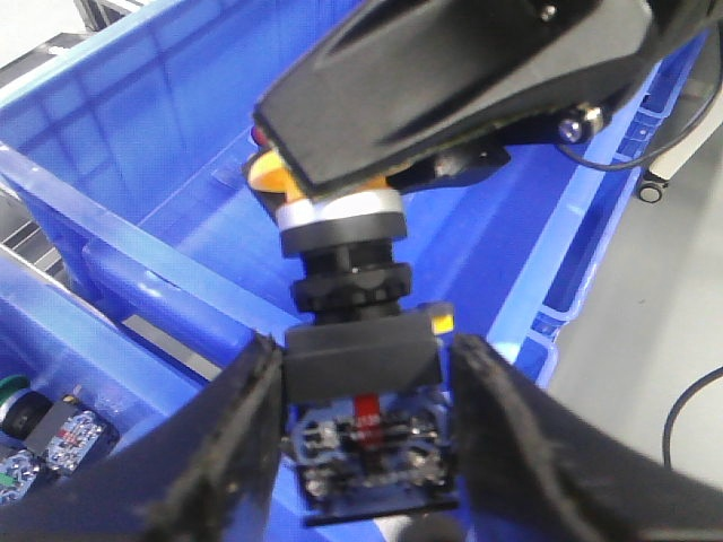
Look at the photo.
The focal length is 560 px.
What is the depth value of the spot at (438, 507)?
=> 4.5 in
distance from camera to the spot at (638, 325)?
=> 43.7 in
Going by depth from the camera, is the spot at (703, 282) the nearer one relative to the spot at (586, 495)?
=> No
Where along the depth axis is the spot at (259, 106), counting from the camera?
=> 4.7 in
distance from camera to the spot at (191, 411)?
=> 3.2 in
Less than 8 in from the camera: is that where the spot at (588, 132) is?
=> Yes
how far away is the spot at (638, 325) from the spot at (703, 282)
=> 8.0 in
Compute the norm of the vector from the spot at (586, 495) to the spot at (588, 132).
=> 3.7 in
